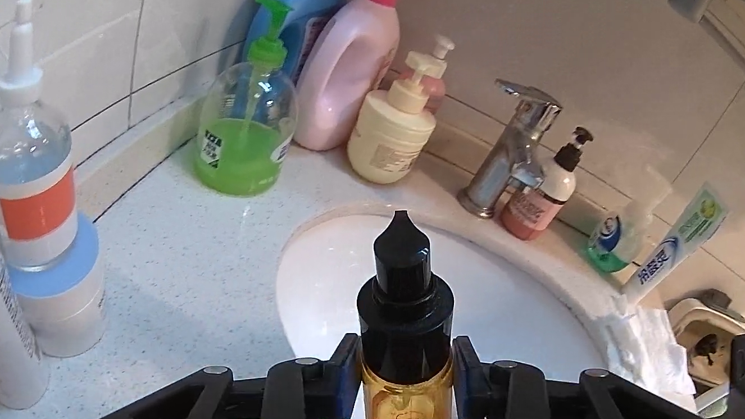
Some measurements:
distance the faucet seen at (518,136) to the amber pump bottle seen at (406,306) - 34.8 cm
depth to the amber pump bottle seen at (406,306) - 12.5 cm
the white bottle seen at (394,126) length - 12.8 cm
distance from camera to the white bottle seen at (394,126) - 38.8 cm
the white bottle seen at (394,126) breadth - 7.4 cm
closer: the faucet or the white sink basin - The faucet
